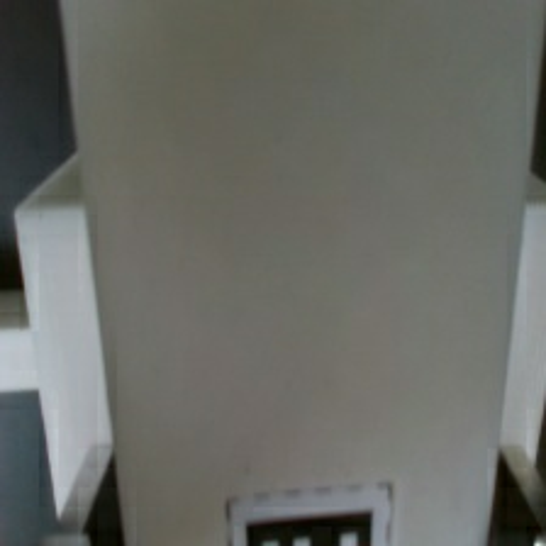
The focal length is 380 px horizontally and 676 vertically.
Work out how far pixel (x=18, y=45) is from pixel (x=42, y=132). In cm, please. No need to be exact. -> 3
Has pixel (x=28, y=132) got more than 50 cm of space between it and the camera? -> nope
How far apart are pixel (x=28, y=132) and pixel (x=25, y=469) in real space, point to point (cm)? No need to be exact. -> 12
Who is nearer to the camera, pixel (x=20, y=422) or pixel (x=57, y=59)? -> pixel (x=57, y=59)
